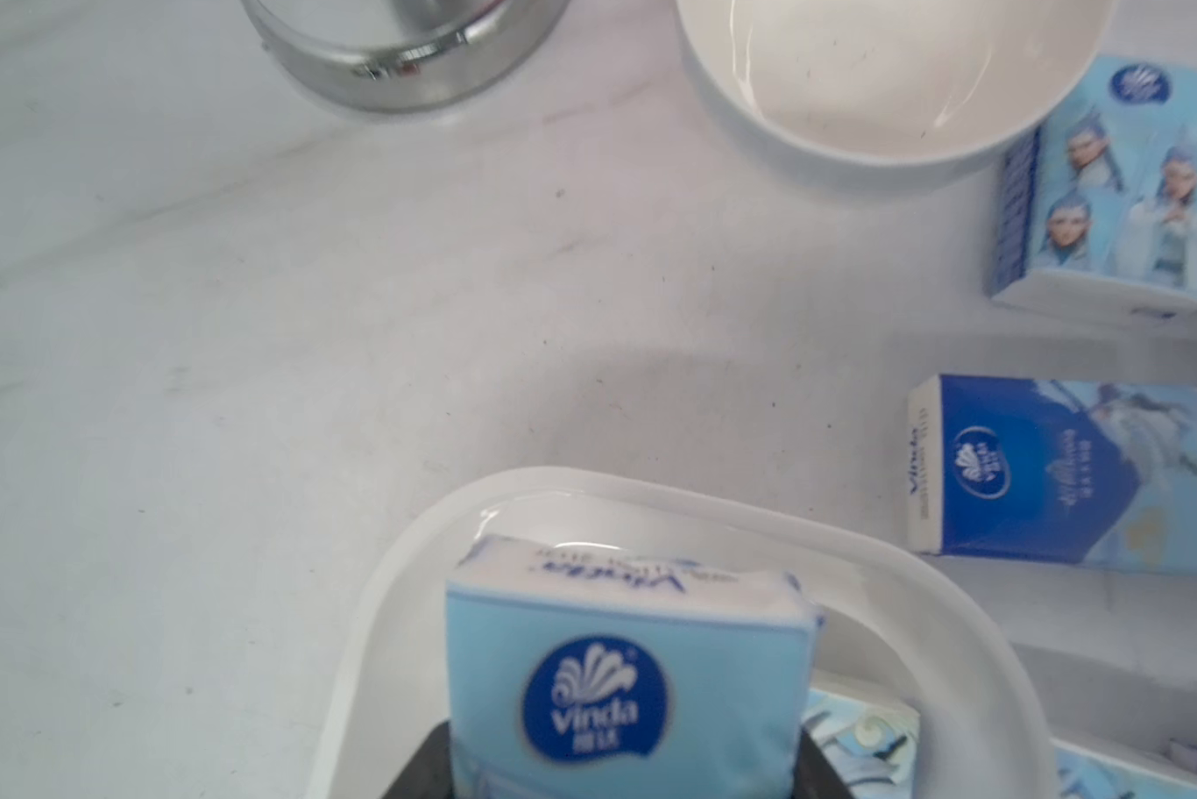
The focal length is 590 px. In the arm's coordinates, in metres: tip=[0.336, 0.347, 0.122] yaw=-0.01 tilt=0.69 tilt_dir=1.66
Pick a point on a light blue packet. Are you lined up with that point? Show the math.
Light blue packet: pixel (618, 644)
Spot straight below the gripper: (623, 751)
Error right in the picture ≈ 0.001 m
Error up in the picture ≈ 0.019 m
Picture right, in the arm's axes = (cos(yaw), sin(yaw)) = (cos(-0.01), sin(-0.01)) = (1.000, -0.010)
Picture up, in the arm's axes = (-sin(yaw), cos(yaw)) = (0.010, 1.000)
Move = error right * picture right + error up * picture up = 0.001 * (1.000, -0.010) + 0.019 * (0.010, 1.000) = (0.001, 0.019) m
Goal = tip + move = (0.336, 0.347) + (0.001, 0.019) = (0.337, 0.366) m
Distance to move = sqrt(0.001^2 + 0.019^2) = 0.019 m
Lined up (within 0.02 m)? 0.019 < 0.02, so yes
